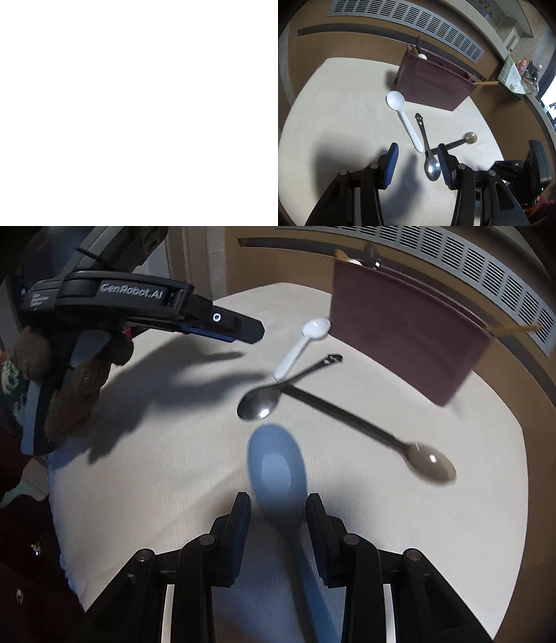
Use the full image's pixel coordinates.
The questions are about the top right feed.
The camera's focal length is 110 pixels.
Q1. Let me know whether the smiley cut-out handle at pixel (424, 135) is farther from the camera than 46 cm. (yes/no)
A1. No.

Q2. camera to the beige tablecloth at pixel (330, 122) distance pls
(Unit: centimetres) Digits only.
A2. 12.7

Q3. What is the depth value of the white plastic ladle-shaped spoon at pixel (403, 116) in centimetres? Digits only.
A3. 20.5

